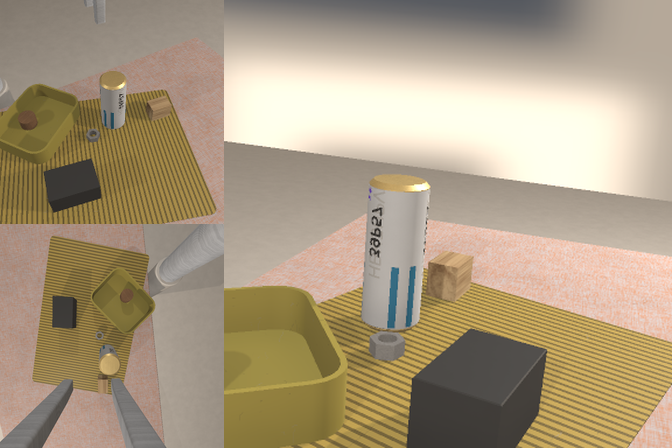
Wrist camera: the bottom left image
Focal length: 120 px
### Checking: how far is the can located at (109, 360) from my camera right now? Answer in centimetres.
Maybe 28.1 centimetres.

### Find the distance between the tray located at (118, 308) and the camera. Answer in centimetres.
Roughly 40.1 centimetres from the viewpoint.

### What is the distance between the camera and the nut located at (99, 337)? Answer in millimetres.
About 394 millimetres from the camera.

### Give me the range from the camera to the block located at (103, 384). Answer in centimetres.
Maybe 38.7 centimetres.

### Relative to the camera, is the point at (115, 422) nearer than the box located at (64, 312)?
no

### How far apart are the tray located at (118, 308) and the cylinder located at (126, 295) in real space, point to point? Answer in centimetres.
Estimated: 4.7 centimetres.

